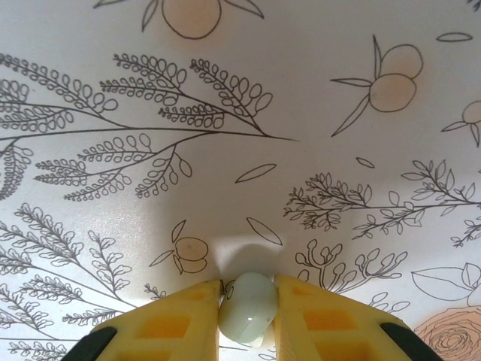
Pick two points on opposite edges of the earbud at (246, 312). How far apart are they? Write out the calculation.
True size: about 2.0 cm
Endpoints: (237, 342), (259, 274)
Size in pixels = sqrt((259 - 237)^2 + (342 - 274)^2) = 71 px
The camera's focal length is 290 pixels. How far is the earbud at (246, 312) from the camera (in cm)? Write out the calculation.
Distance = focal length * true size / size in pixels = 290 * 2.0 / 71 = 8.2 cm
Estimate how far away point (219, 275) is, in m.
0.09
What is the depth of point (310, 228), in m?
0.08
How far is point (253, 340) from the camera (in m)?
0.08
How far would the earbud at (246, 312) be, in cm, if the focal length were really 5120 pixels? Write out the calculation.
Distance = focal length * true size / size in pixels = 5120 * 2.0 / 71 = 144.2 cm
